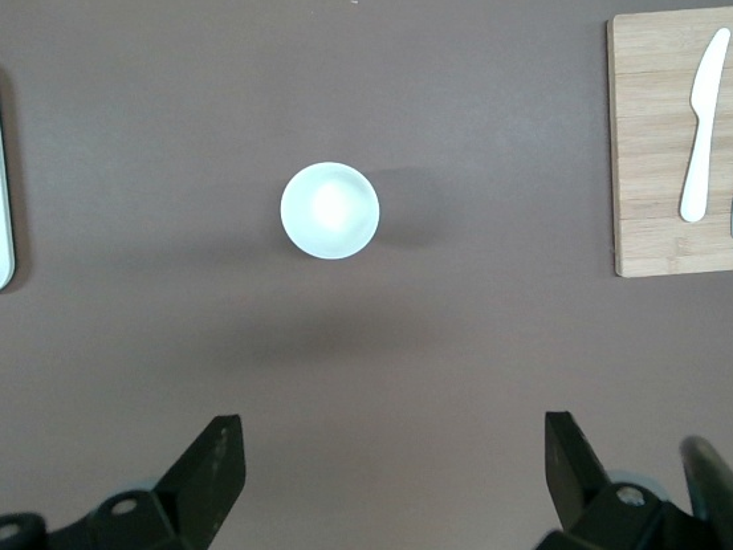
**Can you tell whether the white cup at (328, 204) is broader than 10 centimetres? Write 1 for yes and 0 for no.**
0

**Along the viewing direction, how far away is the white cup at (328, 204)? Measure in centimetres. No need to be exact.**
44 centimetres.

